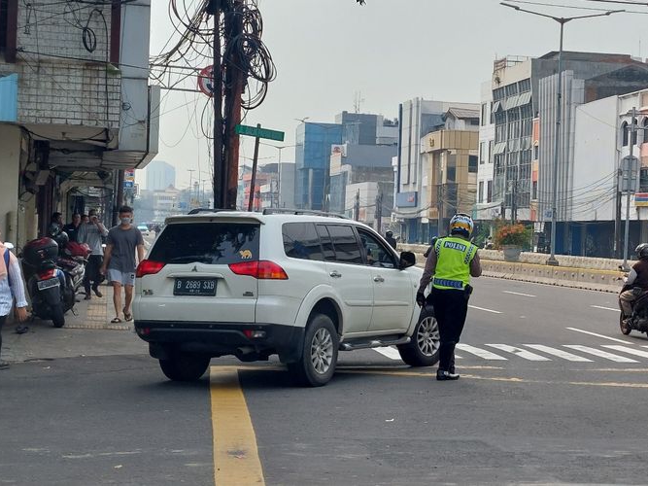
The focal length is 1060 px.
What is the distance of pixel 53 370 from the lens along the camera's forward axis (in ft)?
40.6

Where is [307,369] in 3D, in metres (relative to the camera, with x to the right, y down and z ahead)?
(-0.16, 1.26, 10.55)

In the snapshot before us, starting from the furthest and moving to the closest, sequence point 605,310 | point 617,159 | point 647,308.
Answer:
point 617,159
point 605,310
point 647,308

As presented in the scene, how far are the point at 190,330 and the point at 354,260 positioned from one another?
223 centimetres

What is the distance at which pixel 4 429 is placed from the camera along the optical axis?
8417mm

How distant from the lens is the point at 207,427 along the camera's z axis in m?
8.46

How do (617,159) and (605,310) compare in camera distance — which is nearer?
(605,310)

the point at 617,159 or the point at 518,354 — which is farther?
the point at 617,159

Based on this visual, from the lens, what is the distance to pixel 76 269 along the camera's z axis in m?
18.9

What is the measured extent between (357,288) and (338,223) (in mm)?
765

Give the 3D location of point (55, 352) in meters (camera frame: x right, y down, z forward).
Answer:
(-3.55, 1.45, 14.07)

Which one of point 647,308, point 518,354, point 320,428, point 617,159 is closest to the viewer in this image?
point 320,428

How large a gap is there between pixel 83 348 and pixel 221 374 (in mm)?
3247

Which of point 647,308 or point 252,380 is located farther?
point 647,308

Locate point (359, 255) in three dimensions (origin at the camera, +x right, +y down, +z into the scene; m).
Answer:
(0.40, 0.14, 11.87)

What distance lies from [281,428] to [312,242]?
301 cm

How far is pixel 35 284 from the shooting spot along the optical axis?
54.0 feet

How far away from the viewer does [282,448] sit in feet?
25.0

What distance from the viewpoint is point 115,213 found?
37.3 m

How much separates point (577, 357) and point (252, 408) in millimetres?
6547

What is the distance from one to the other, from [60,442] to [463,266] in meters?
5.26

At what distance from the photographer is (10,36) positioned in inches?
617

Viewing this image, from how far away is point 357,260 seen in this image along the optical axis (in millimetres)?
11755
